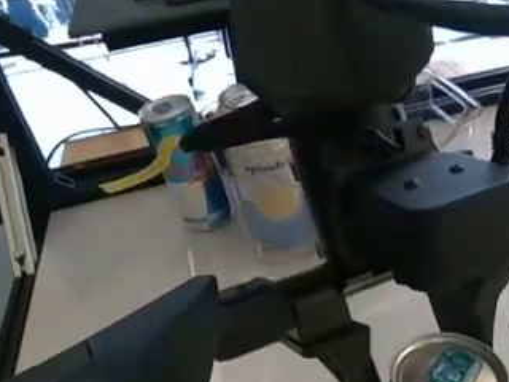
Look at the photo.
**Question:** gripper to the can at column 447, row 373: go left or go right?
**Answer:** right

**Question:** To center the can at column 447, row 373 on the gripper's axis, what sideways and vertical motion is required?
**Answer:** 45 mm right, 94 mm down

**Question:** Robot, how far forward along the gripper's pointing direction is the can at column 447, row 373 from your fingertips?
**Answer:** 94 mm

